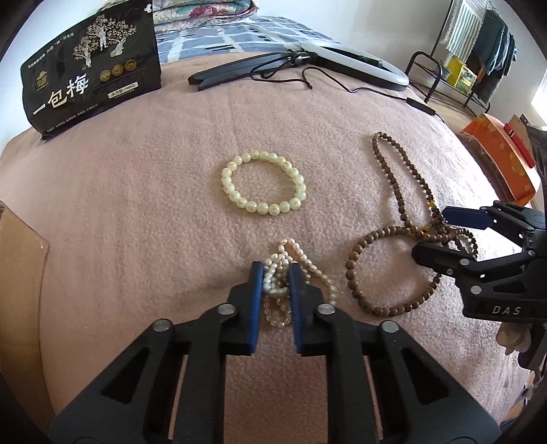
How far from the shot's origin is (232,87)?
231 mm

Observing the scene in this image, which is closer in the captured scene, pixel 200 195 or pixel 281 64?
pixel 200 195

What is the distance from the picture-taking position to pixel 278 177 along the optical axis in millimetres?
158

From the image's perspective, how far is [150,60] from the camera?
0.610 feet

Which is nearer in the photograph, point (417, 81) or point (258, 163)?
point (258, 163)

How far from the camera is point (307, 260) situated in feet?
0.410

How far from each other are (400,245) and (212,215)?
137 mm

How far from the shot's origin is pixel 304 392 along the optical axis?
8.5 cm

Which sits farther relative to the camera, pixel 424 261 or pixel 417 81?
pixel 417 81

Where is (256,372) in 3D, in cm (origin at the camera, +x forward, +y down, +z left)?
(9.0, 8.4, 1.0)

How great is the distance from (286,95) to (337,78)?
0.428 feet

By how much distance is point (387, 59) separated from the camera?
129.5cm

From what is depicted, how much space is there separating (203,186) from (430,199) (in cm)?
20.2

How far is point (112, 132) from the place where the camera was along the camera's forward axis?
17.4 cm

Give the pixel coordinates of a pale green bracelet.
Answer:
(263, 187)

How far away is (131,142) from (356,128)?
0.781 feet

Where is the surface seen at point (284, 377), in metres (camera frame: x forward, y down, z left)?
(0.089, 0.088, -0.005)

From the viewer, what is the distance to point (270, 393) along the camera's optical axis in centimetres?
8.4

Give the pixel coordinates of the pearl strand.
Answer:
(283, 273)

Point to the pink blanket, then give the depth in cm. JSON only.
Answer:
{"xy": [137, 205], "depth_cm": 13.3}
